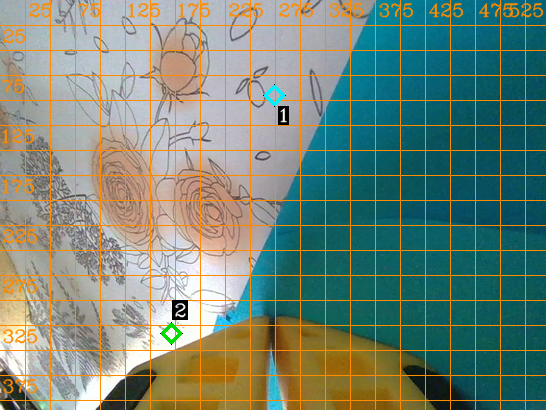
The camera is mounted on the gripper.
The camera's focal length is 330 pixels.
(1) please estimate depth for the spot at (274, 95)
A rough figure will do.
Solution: 0.07 m.
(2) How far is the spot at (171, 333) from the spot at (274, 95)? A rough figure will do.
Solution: 0.10 m.
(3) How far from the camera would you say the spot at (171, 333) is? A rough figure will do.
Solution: 0.13 m.
